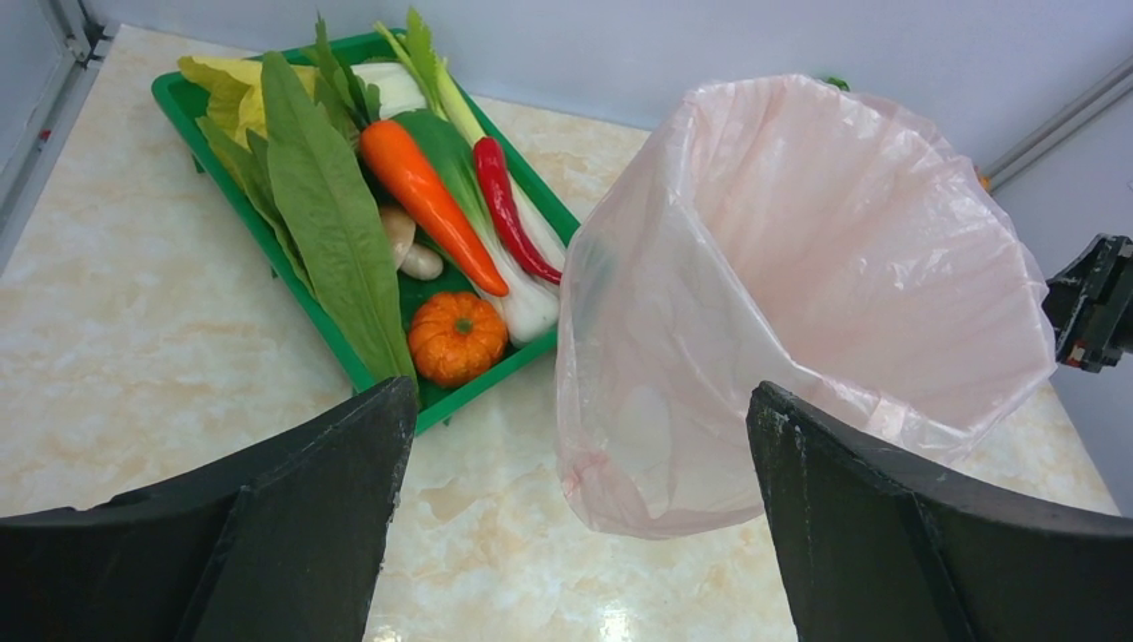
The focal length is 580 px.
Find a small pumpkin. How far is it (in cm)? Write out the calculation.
Location: (457, 337)
Edges: (414, 361), (496, 310)
Apparent span = √((496 - 414)² + (361 - 310)²) = 97 px
Physical span ≈ 7.5 cm
Distance = focal length × physical span / apparent span = 580 × 7.5 / 97 = 44.8 cm
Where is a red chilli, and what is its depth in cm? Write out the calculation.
Location: (505, 201)
Edges: (476, 143), (539, 276)
Apparent span = √((539 - 476)² + (276 - 143)²) = 147 px
Physical span ≈ 12.8 cm
Distance = focal length × physical span / apparent span = 580 × 12.8 / 147 = 50.5 cm
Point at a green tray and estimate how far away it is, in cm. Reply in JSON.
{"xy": [167, 94], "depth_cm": 46.2}
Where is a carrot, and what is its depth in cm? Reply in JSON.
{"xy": [428, 201], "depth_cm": 45.5}
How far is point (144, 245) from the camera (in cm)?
45.8
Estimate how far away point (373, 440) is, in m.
0.122
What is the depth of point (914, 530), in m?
0.074
